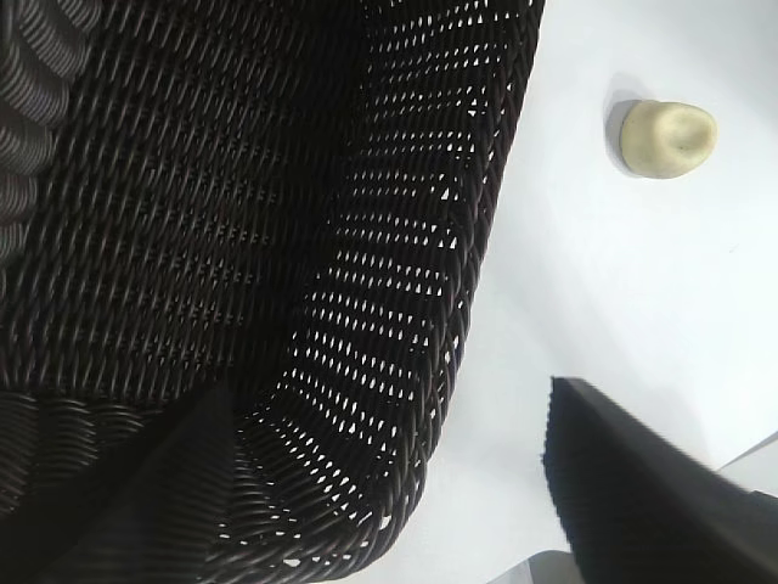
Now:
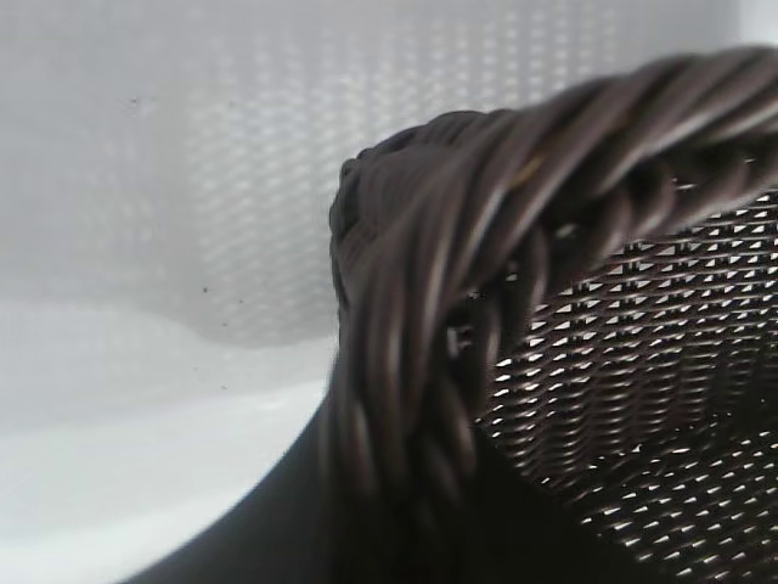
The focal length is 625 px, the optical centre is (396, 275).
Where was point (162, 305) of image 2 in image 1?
out of view
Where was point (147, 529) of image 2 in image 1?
out of view
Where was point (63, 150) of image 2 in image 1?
out of view
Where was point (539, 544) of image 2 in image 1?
on the gripper
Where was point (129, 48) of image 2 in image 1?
out of view
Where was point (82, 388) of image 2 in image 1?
out of view
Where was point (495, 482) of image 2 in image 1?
on the gripper
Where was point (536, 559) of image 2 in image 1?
on the gripper
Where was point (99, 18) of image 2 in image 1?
out of view
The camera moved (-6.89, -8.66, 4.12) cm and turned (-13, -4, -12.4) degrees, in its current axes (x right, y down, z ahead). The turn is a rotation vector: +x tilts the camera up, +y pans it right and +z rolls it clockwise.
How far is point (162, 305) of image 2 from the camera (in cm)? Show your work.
Same point in image 1: out of view, so can't triangulate
Depth ≈ 21.2 cm
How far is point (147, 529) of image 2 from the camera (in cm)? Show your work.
Same point in image 1: out of view, so can't triangulate
Depth ≈ 24.5 cm
